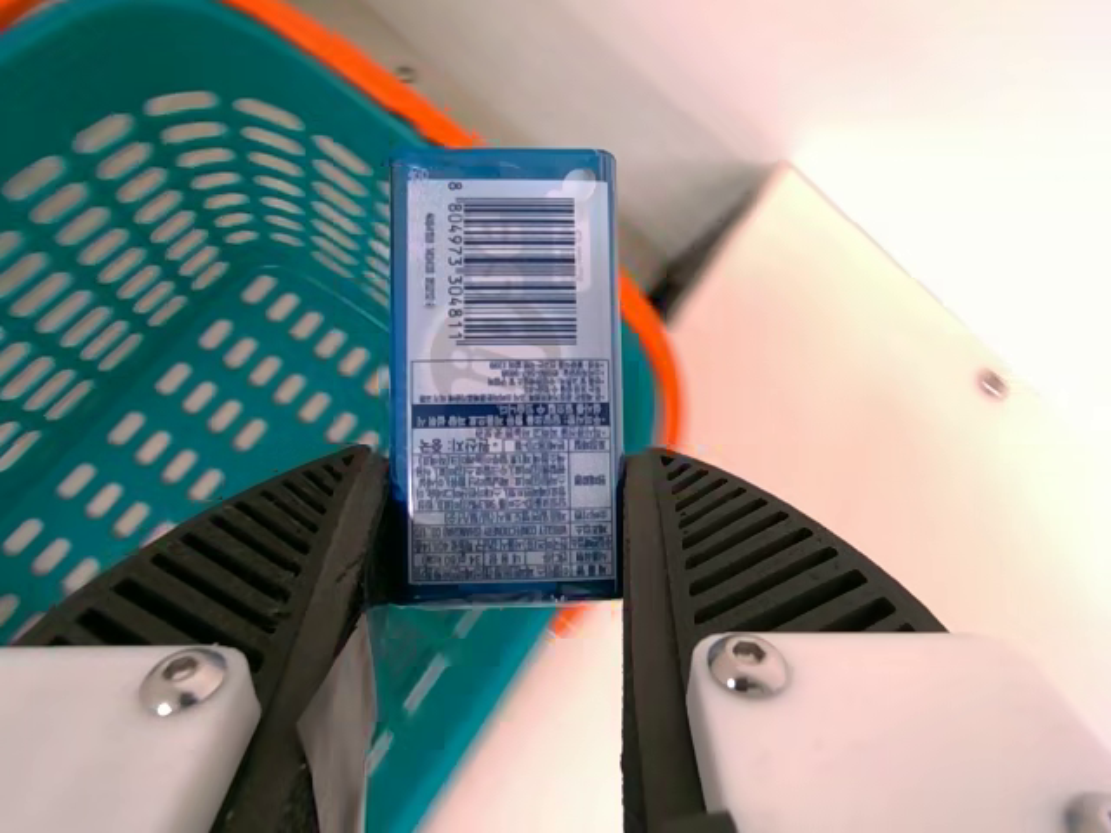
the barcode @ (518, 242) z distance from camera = 12 cm
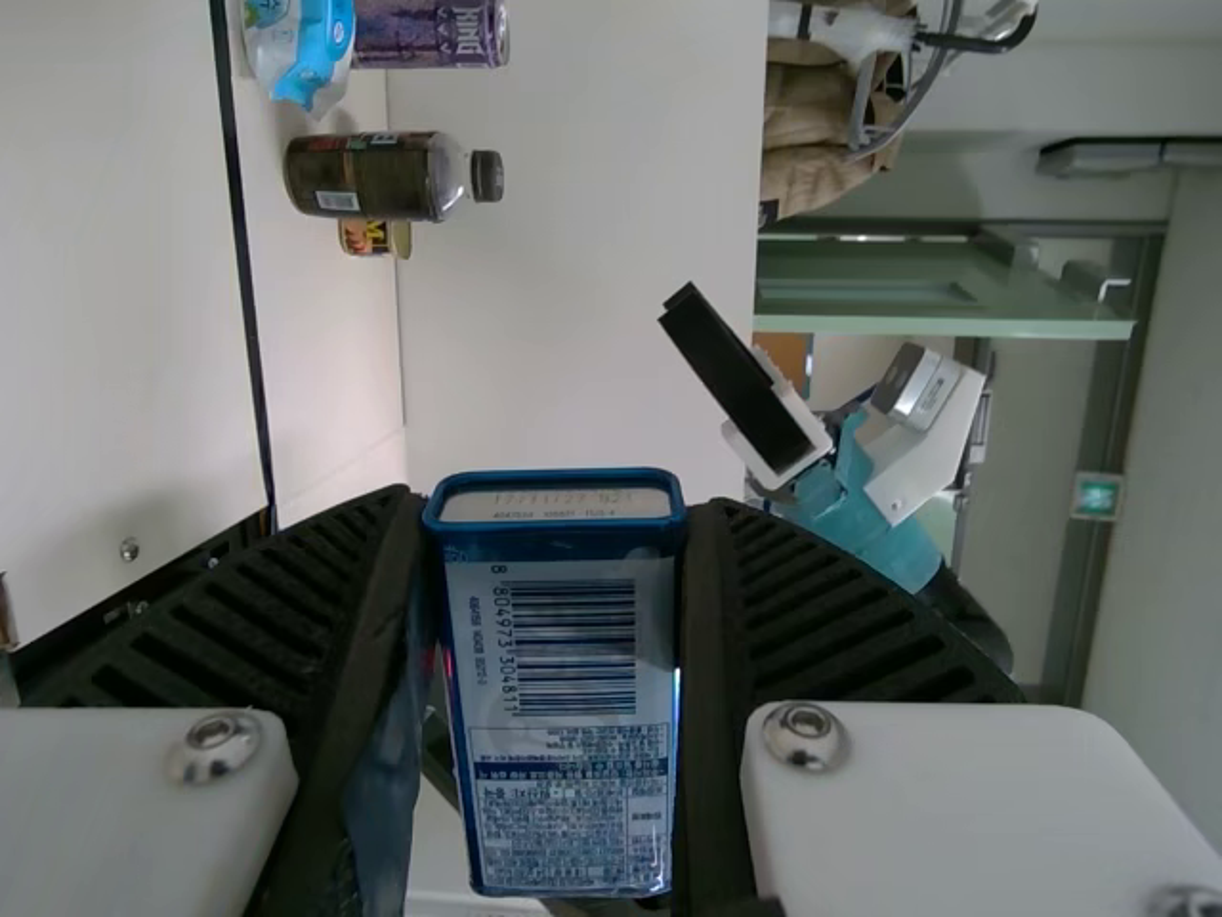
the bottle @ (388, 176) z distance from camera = 57 cm
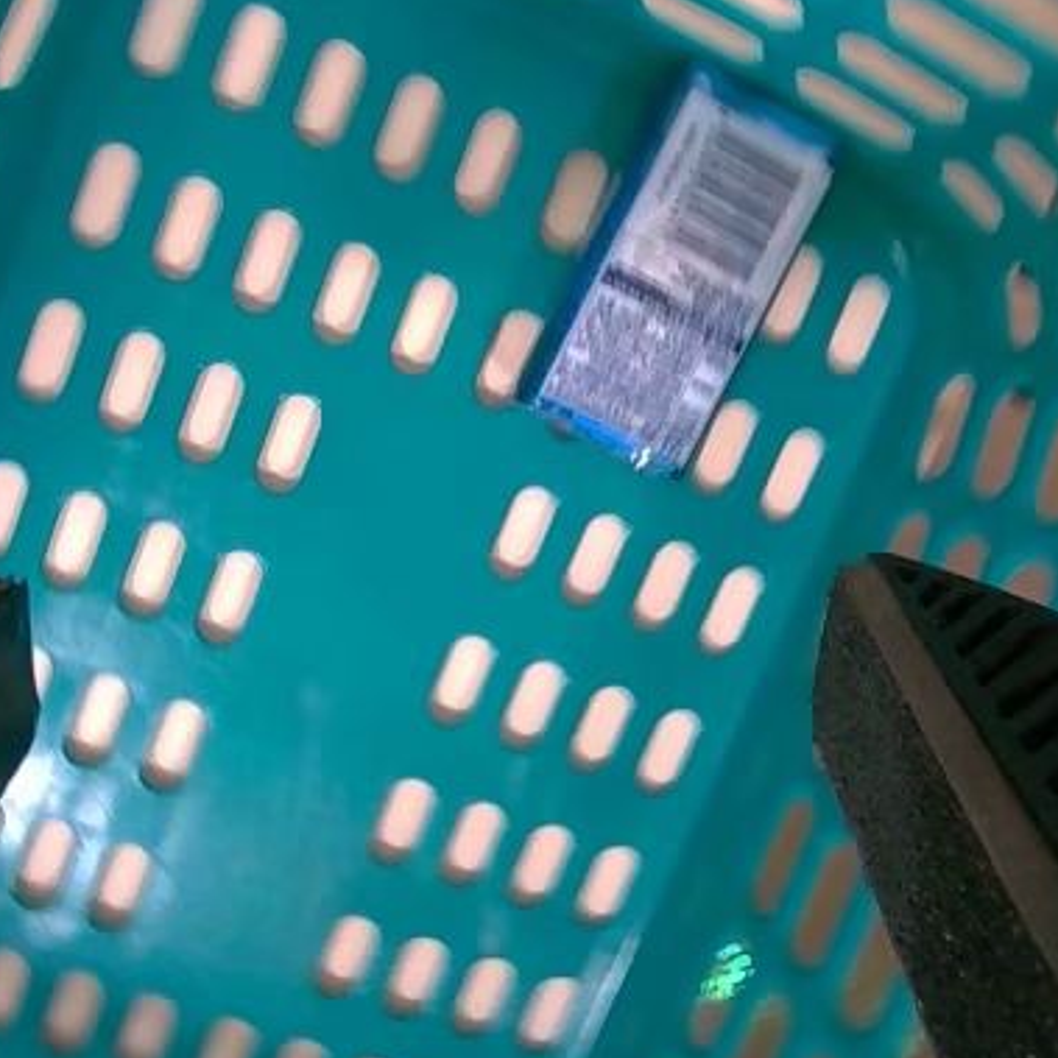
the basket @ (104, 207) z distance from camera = 23 cm
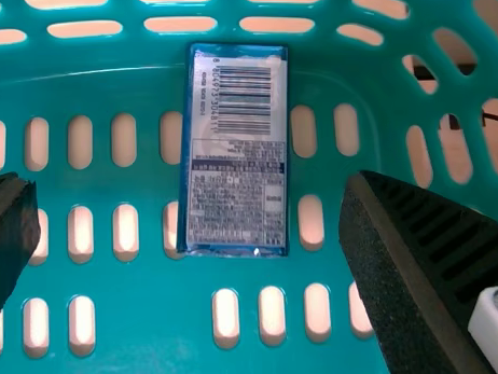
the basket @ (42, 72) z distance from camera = 17 cm
